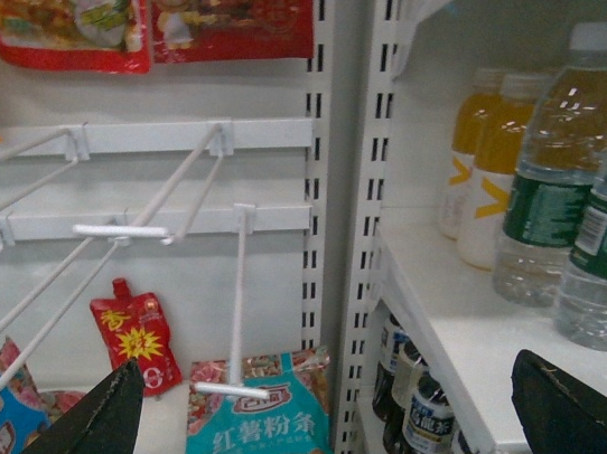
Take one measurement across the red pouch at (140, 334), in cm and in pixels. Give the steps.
Physical size: about 8.6 cm
Edges: (107, 347), (167, 325)
Size in pixels = sqrt((167 - 107)^2 + (347 - 325)^2) = 64 px
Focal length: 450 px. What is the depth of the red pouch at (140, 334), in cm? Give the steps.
Depth = focal length * physical size / size in pixels = 450 * 8.6 / 64 = 60.5 cm
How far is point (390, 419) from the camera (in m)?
0.61
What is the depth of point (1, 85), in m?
0.44
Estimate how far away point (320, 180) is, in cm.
55.0
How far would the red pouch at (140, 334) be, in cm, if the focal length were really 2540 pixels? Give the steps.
Depth = focal length * physical size / size in pixels = 2540 * 8.6 / 64 = 341.3 cm
